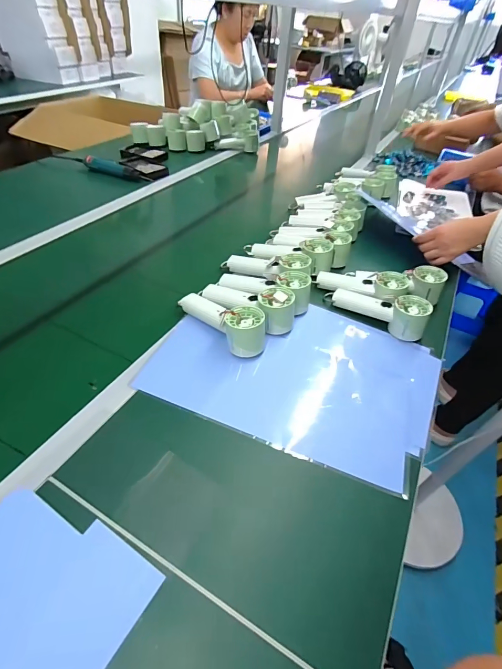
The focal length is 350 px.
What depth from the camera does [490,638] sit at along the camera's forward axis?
2.946ft

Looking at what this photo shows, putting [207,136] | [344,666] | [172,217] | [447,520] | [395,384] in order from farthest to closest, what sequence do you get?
[172,217], [207,136], [447,520], [395,384], [344,666]

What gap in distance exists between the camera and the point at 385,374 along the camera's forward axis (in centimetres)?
61.7

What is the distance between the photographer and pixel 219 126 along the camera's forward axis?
1.271 metres

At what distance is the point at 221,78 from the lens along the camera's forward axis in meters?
1.709

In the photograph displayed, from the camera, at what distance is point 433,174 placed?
1099 mm

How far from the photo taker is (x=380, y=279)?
68.4 centimetres

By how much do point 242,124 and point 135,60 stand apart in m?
1.395

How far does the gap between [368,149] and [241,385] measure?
1.249 m

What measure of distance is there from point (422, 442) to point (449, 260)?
17.37 inches

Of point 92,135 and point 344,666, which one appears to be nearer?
point 344,666

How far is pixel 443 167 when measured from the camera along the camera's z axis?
3.520ft

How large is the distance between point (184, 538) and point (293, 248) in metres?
0.582

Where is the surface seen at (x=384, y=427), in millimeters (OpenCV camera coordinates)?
(204, 143, 532)

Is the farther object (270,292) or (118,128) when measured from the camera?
(118,128)

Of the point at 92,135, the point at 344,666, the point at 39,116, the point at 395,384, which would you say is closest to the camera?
the point at 344,666

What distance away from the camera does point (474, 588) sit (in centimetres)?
96.7

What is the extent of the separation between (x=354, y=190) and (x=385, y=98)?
0.581 meters

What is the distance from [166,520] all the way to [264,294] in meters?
0.372

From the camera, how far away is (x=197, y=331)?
1.988 ft

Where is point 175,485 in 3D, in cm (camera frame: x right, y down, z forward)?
(-9.7, 19.4, 44.6)

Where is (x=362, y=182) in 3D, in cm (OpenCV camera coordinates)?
(32.6, -44.6, 101.9)
